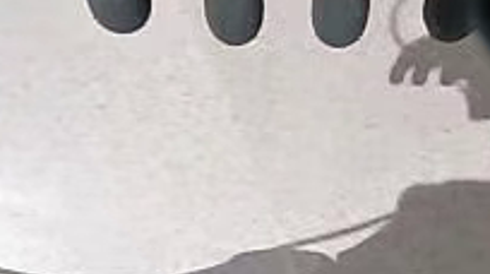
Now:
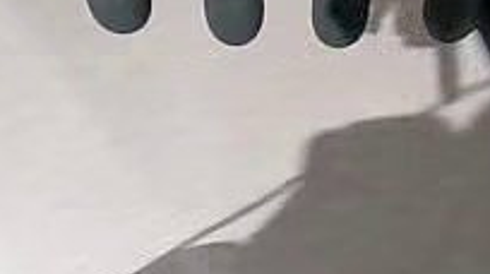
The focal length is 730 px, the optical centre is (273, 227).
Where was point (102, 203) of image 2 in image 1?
[220, 174]
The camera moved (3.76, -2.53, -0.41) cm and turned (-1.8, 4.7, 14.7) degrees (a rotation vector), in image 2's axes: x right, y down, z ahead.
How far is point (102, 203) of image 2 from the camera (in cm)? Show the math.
Match in image 1: (220, 174)
Lens distortion: small
Without the rotation = (220, 174) rotated by (1.8, -4.7, -14.7) degrees = (145, 174)
Shift in x = 145 - 102 = 43 px
Pixels from centre = 145 - 273 = -128 px
Depth = (focal length * move right - pixels from centre * move ahead) / shift = (730 * 3.76 - (-128) * (-0.41)) / 43 = (2744.8 - 52.48) / 43 = 2692.32 / 43 = 62.6 cm
